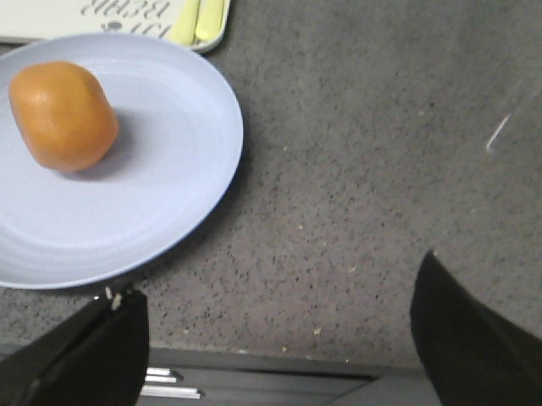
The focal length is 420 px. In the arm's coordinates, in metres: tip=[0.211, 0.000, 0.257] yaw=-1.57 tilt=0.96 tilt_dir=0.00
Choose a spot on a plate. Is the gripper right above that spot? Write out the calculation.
Plate: at (78, 228)
Where the gripper would land: (277, 395)
Error right in the picture: about -0.134 m
Error up in the picture: about 0.103 m
Picture right, in the arm's axes = (cos(yaw), sin(yaw)) = (cos(-1.57), sin(-1.57)) = (0.001, -1.000)
Picture up, in the arm's axes = (-sin(yaw), cos(yaw)) = (1.000, 0.001)
Move = error right * picture right + error up * picture up = -0.134 * (0.001, -1.000) + 0.103 * (1.000, 0.001) = (0.103, 0.134) m
New position = tip + move = (0.211, 0.000) + (0.103, 0.134) = (0.314, 0.134) m
Length of the move = sqrt(0.103^2 + 0.134^2) = 0.169 m
Lined up (within 0.02 m)? 0.169 >= 0.02, so no
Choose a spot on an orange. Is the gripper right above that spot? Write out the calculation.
Orange: at (66, 122)
Where the gripper would land: (277, 395)
Error right in the picture: about -0.125 m
Error up in the picture: about 0.140 m
Picture right, in the arm's axes = (cos(yaw), sin(yaw)) = (cos(-1.57), sin(-1.57)) = (0.001, -1.000)
Picture up, in the arm's axes = (-sin(yaw), cos(yaw)) = (1.000, 0.001)
Move = error right * picture right + error up * picture up = -0.125 * (0.001, -1.000) + 0.140 * (1.000, 0.001) = (0.140, 0.125) m
New position = tip + move = (0.211, 0.000) + (0.140, 0.125) = (0.351, 0.125) m
Length of the move = sqrt(0.140^2 + 0.125^2) = 0.188 m
Lined up (within 0.02 m)? 0.188 >= 0.02, so no
